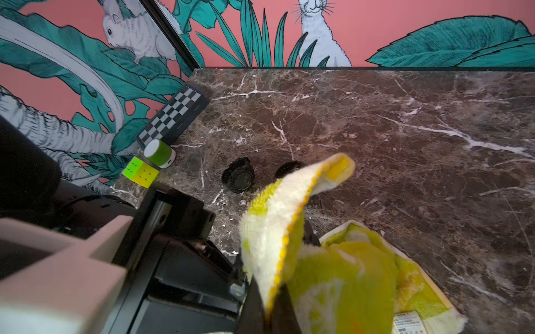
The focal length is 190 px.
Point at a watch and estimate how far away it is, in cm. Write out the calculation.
Position in the image: (239, 179)
Opposite edges: (222, 183), (254, 170)
Apparent size = sqrt((254 - 222)**2 + (183 - 170)**2) = 35 px
Real size ~ 7.2 cm
Depth = focal length * real size / apparent size = 190 * 7.2 / 35 = 39.1 cm
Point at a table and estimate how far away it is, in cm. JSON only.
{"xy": [405, 145], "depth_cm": 32.7}
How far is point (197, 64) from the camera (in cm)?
75.7
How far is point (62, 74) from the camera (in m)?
0.50
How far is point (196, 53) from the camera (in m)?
0.71
